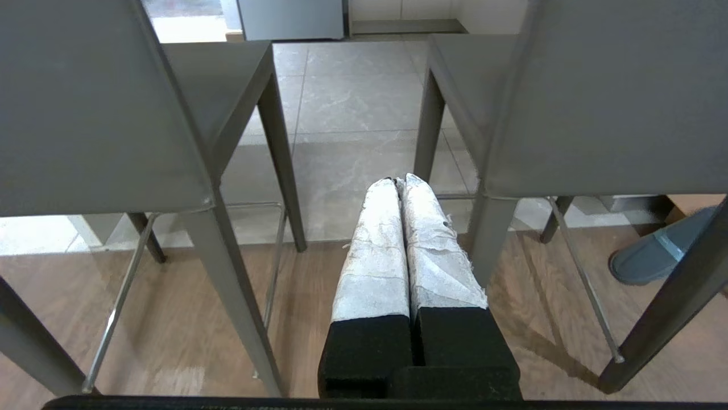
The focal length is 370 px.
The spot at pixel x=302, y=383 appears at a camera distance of 777 mm.
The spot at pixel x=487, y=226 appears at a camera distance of 439 mm.
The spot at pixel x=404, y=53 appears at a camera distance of 2169 mm.
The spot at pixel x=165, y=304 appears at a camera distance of 905 mm.
